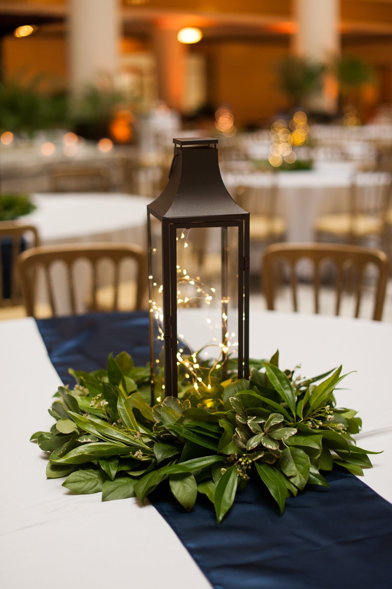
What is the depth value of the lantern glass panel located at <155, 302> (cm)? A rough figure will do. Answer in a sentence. The lantern glass panel located at <155, 302> appears at a camera distance of 179 centimeters.
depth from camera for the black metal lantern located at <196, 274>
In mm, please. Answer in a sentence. In this image, the depth of the black metal lantern located at <196, 274> is roughly 1790 millimeters.
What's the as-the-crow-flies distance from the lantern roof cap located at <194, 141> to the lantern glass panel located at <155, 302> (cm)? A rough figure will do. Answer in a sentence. Measured point to point, the lantern roof cap located at <194, 141> and the lantern glass panel located at <155, 302> are 29 centimeters apart.
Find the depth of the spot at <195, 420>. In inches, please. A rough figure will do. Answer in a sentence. The camera sees the spot at <195, 420> at a depth of 66 inches.
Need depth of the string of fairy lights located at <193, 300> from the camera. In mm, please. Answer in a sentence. The string of fairy lights located at <193, 300> lies at roughly 1760 millimeters from the camera.
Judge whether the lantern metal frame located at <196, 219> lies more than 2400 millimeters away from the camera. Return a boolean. false
